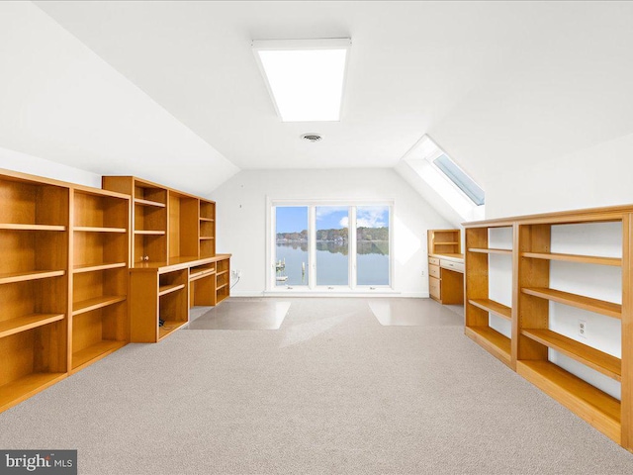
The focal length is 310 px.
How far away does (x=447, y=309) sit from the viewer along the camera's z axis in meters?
5.05

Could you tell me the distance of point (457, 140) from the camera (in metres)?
3.62

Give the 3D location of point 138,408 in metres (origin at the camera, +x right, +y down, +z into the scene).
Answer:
(-1.22, 1.17, 2.11)

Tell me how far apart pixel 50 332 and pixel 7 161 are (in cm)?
143

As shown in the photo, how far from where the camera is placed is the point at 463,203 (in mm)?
5230

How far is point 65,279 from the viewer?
2.59 m

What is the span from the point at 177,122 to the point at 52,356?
2.57 metres

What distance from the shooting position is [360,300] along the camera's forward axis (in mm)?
5727

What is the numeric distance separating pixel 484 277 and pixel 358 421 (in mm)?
2553

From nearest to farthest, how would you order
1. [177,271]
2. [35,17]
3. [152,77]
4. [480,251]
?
[35,17], [152,77], [480,251], [177,271]

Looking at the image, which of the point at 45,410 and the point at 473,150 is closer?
the point at 45,410

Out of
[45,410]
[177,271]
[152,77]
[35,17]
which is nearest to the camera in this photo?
[35,17]

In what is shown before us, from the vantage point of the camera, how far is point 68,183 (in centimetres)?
256

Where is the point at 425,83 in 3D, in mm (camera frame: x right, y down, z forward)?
(949, -1335, 2668)

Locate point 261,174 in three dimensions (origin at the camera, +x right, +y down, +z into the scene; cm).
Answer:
(-110, -126, 617)

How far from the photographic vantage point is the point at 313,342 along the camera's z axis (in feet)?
11.2

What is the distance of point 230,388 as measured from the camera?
2.39 metres

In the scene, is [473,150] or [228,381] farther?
[473,150]

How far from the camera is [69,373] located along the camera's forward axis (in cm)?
260

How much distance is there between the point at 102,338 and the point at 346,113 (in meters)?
3.68

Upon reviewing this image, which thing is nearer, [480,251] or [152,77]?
[152,77]

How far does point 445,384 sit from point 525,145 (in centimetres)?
229

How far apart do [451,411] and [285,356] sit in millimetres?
1547
